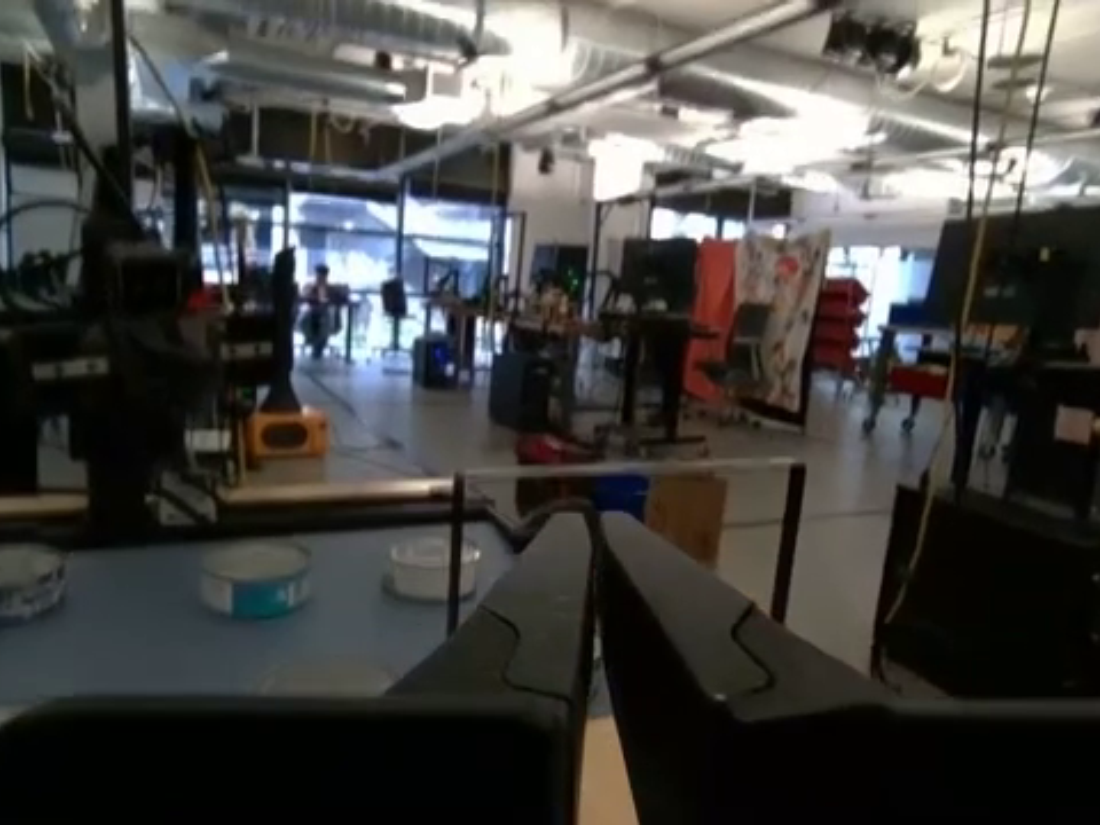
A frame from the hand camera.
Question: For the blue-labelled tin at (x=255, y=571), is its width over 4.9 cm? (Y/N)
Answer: Y.

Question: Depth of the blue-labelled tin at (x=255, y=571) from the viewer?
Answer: 57.3 cm.

